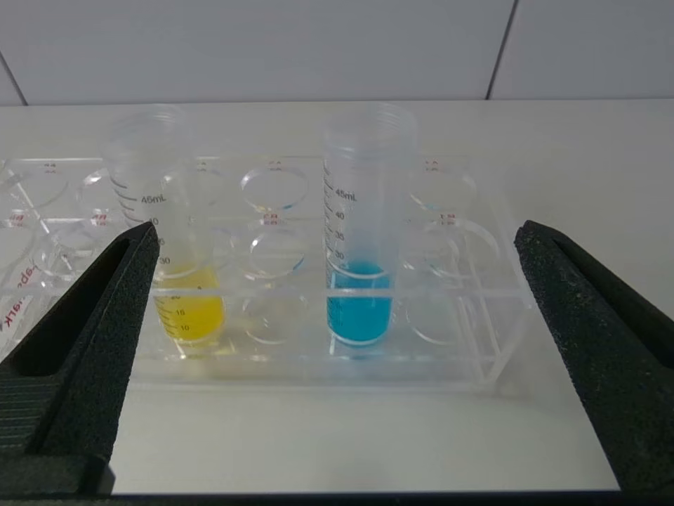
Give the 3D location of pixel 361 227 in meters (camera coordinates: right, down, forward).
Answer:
(0.009, -0.009, 0.164)

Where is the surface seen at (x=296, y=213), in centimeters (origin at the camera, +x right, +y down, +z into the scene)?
(-2.7, -2.6, 29.8)

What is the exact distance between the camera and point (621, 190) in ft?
1.060

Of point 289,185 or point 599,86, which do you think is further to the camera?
point 599,86

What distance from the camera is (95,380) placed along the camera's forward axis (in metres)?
0.077

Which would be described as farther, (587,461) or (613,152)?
(613,152)

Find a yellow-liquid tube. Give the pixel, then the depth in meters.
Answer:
(180, 280), 0.186 meters

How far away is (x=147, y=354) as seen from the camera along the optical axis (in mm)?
226

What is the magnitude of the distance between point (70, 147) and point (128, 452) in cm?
25.2

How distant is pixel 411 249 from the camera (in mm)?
280

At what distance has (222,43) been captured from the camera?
34.8cm

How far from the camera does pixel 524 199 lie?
0.314 m

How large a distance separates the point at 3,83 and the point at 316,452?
0.391 metres

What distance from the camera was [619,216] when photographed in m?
0.306

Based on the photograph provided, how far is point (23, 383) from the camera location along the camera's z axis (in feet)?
0.217

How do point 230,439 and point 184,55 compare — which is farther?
point 184,55

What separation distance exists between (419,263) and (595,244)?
11.2 cm

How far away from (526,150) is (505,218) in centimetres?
8.3
